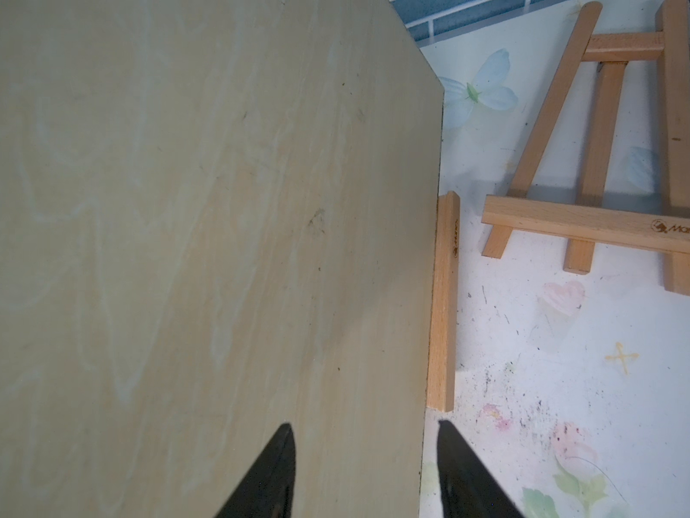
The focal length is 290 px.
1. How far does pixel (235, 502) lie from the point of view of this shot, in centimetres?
6 cm.
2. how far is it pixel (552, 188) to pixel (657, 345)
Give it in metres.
0.17 m.
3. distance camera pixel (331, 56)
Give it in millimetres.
189 mm.
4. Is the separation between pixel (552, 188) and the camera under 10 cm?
No.
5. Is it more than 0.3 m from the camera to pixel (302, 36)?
No.
